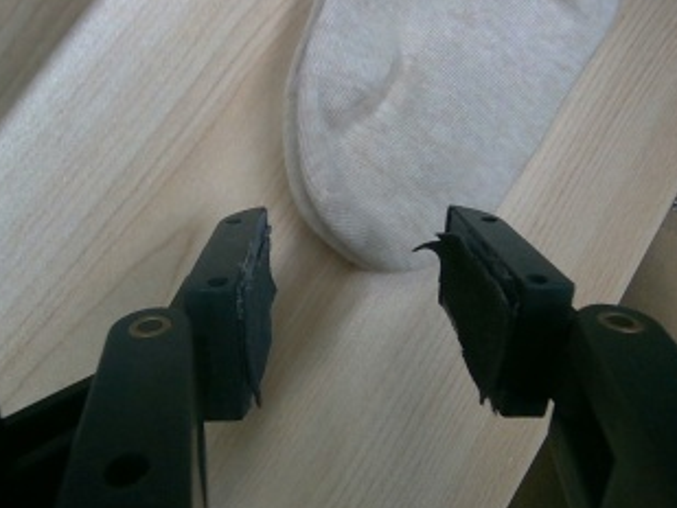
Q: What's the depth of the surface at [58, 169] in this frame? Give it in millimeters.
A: 113
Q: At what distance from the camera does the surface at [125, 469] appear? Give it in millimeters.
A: 50
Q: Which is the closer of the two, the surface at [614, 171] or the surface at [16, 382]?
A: surface at [16, 382]
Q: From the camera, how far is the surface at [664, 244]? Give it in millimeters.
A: 168
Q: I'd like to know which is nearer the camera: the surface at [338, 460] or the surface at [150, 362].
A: surface at [150, 362]
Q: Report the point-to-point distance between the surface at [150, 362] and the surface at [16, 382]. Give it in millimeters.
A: 71
